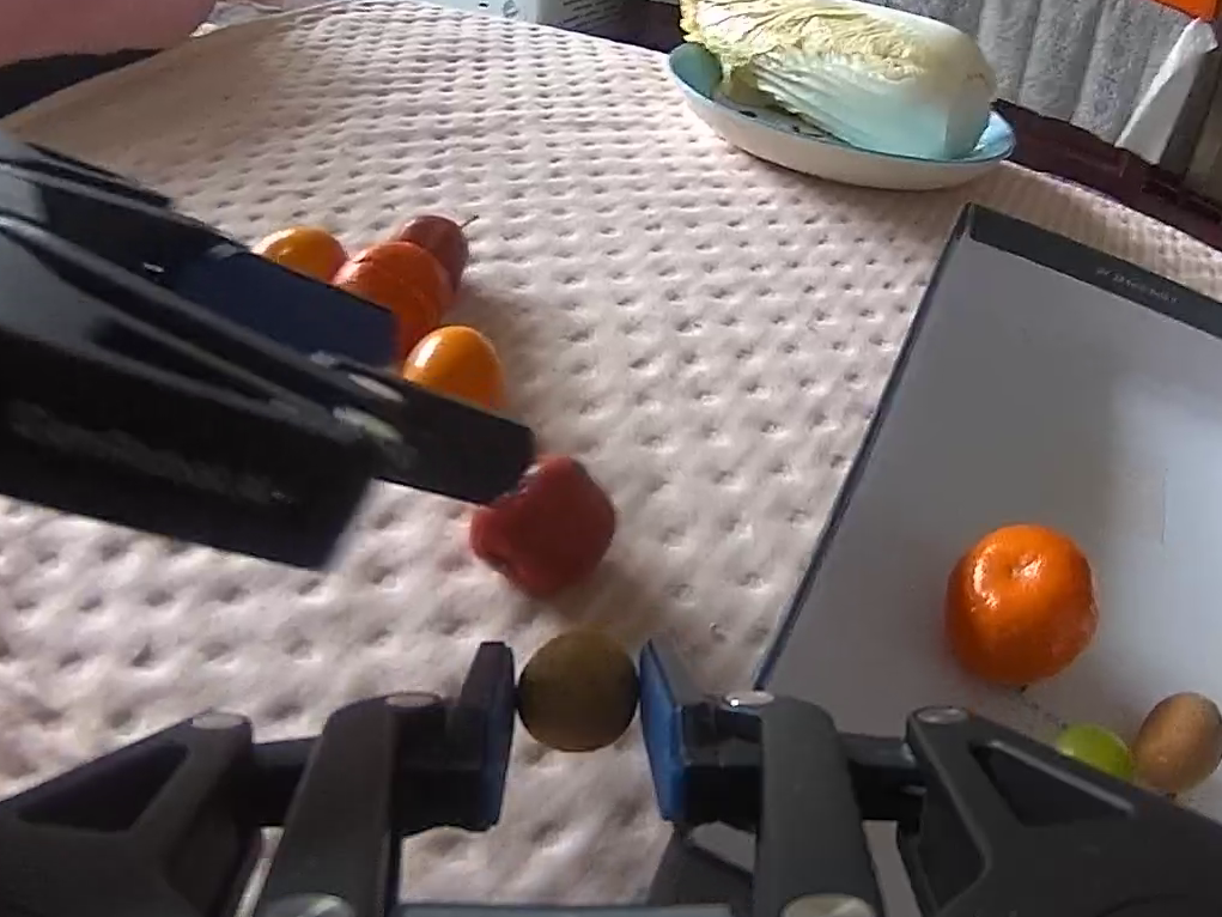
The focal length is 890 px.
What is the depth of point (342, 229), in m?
0.364
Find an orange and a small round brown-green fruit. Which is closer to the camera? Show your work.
Orange: pixel (1019, 614), depth ~ 18.3 cm
Small round brown-green fruit: pixel (579, 684), depth ~ 13.0 cm
Comparison: 13.0 < 18.3
Answer: small round brown-green fruit
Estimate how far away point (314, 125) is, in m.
0.455
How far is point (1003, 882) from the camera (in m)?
0.056
